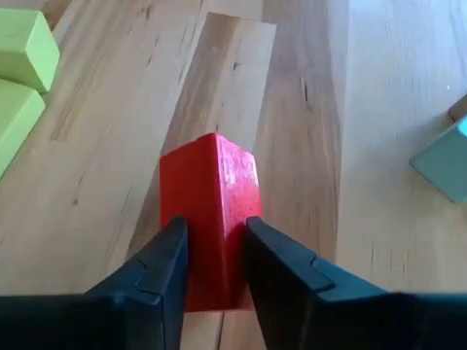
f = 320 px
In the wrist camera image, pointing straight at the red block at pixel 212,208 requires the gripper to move up.
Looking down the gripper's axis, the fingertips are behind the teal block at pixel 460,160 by 0.7in.
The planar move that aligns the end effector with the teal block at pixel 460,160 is 3.6in right and 0.8in up.
